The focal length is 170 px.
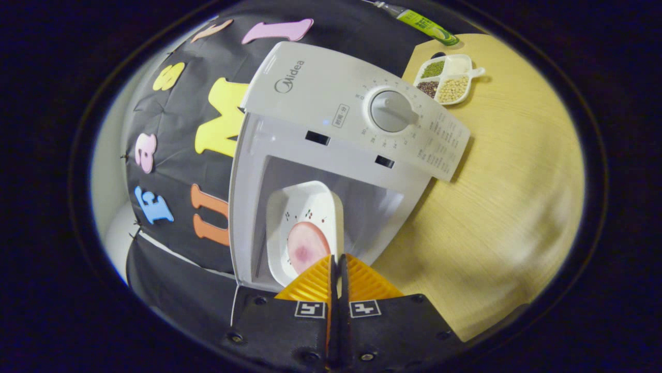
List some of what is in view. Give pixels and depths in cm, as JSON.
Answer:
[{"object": "white plate", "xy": [304, 207], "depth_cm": 17.8}, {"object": "open microwave", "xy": [331, 150], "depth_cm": 13.7}]

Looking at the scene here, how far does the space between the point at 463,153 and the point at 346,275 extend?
8.25 inches

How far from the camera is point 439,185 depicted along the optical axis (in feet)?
0.629

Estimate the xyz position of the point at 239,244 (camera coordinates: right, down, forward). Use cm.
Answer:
(-11.8, 8.1, 18.0)

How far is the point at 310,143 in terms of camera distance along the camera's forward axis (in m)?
0.132

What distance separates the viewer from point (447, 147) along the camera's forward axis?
136 mm

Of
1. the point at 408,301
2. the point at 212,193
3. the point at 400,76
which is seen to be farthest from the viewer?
the point at 212,193

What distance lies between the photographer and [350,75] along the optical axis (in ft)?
0.303

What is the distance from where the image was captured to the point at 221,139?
18.17 inches

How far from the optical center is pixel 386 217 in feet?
0.714

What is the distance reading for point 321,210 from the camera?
0.514 ft

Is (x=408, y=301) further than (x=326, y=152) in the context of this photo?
No

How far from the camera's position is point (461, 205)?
0.150 metres

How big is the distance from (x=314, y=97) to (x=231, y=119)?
51.0 centimetres

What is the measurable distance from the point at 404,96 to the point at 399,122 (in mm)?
27

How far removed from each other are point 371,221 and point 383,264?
93 mm

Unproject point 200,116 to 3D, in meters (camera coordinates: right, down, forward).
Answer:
(-0.483, -0.306, 0.410)

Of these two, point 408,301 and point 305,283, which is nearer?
point 408,301
